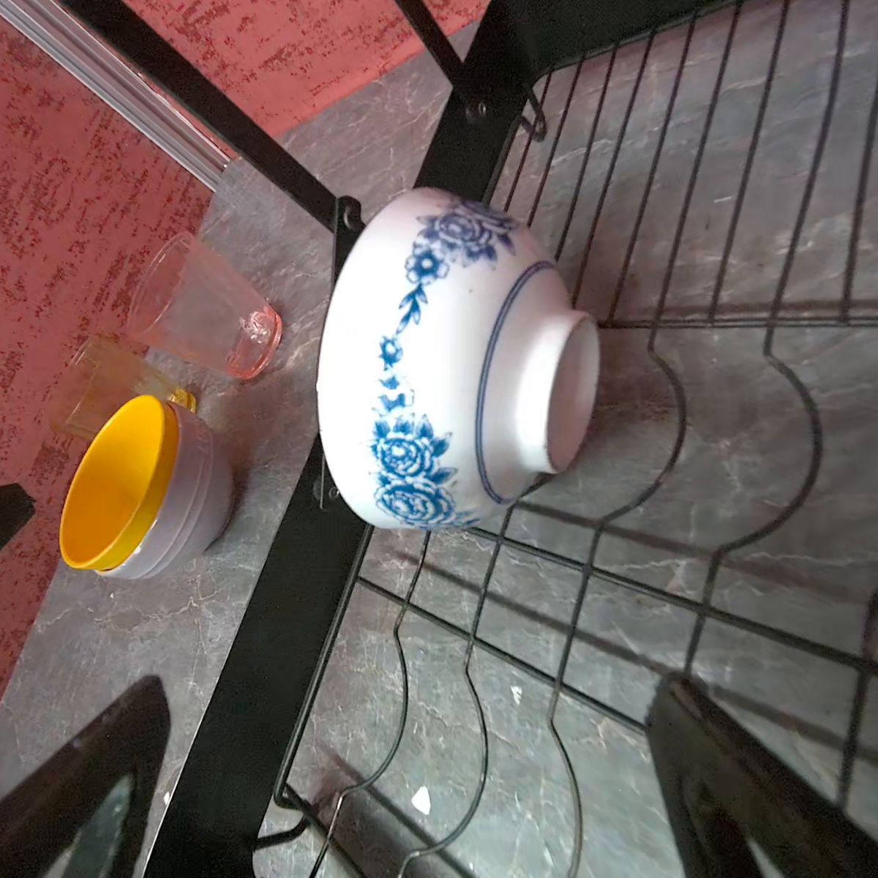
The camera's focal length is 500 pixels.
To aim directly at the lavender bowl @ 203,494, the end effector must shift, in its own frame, down.
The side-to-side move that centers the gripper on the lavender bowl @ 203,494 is 0.124 meters left.
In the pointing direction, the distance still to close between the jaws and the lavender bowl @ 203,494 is 0.205 meters.
